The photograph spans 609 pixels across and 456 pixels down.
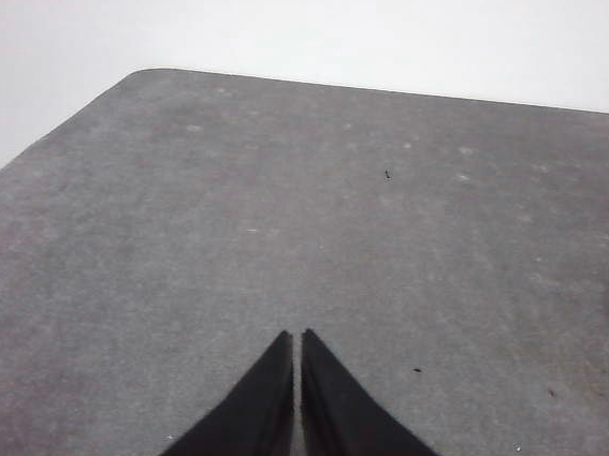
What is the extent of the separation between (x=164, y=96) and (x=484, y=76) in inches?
17.32

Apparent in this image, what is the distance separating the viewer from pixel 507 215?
1.415ft

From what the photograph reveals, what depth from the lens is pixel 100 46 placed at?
2.238 ft

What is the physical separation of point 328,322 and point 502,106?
522 millimetres

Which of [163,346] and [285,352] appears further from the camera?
[163,346]

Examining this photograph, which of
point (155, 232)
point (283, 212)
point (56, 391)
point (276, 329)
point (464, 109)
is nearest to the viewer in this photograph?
point (56, 391)

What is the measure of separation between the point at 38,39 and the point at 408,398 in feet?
2.282

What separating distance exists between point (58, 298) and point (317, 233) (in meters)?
0.184

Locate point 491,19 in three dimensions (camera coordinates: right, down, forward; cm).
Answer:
(24.8, -27.7, 65.5)

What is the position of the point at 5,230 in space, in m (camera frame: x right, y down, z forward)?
(-0.211, 0.002, 0.345)

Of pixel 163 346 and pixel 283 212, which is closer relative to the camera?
pixel 163 346

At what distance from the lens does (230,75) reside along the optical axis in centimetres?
70.1

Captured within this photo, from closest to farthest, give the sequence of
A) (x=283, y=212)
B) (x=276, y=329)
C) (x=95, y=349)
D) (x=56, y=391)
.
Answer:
(x=56, y=391)
(x=95, y=349)
(x=276, y=329)
(x=283, y=212)

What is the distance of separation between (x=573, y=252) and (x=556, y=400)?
0.164 metres

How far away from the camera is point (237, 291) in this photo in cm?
31.4

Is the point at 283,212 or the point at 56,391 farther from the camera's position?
the point at 283,212

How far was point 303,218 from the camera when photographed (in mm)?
395

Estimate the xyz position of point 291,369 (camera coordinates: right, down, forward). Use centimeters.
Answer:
(-0.3, 3.0, 10.4)

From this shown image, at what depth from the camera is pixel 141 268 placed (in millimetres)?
323

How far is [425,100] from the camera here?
27.08 inches

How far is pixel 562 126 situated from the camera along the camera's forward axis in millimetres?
643

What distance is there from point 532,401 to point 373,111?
0.443m

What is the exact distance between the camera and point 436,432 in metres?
0.240
